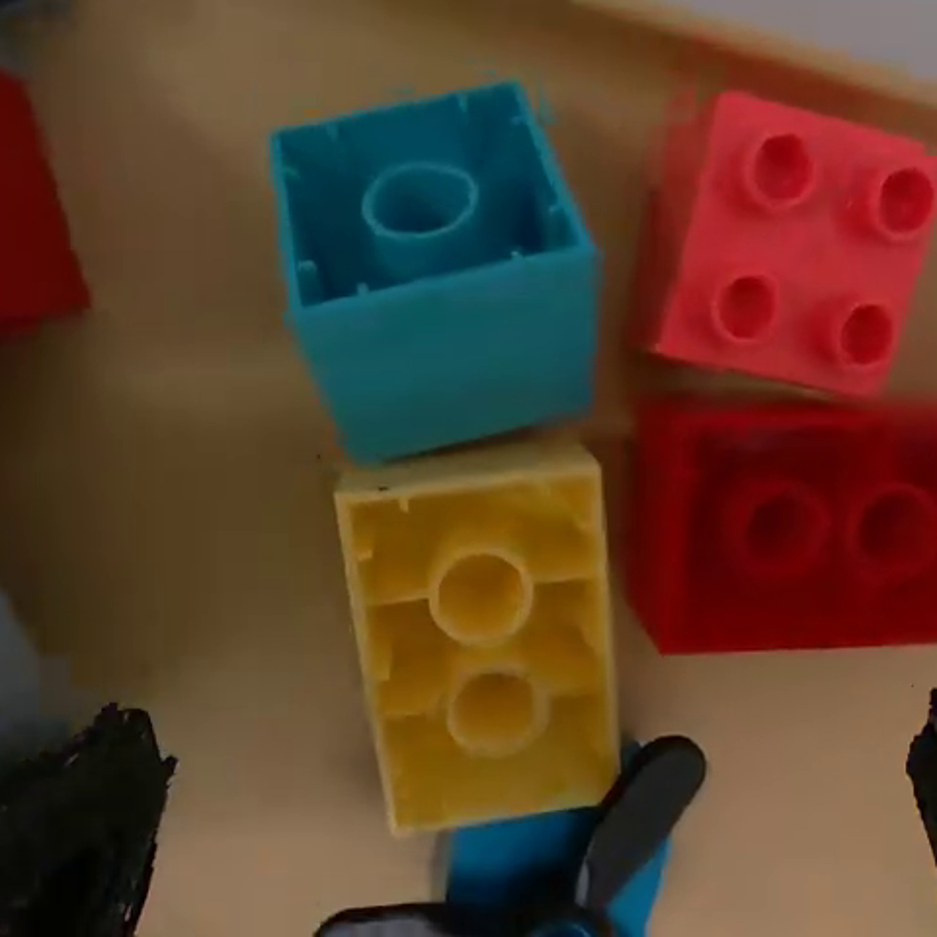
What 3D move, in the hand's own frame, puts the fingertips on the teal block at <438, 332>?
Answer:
10 mm to the left / 49 mm up / 14 mm forward
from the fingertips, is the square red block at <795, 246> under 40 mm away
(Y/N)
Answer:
N
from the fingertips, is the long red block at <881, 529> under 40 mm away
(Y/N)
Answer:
N
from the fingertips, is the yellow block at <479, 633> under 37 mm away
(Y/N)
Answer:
Y
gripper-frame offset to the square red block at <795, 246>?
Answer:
34 mm to the right / 56 mm up / 29 mm forward
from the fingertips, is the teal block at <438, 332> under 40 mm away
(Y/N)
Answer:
N
